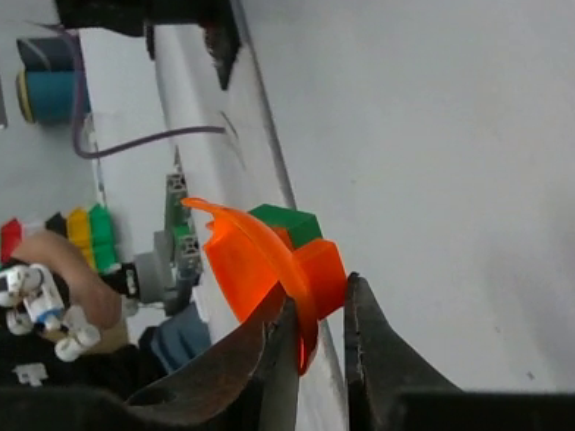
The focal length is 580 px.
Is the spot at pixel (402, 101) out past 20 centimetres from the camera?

Yes

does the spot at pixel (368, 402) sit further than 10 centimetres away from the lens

No

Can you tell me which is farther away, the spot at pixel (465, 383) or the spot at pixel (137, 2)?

The spot at pixel (137, 2)

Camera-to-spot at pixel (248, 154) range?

About 54.6 centimetres

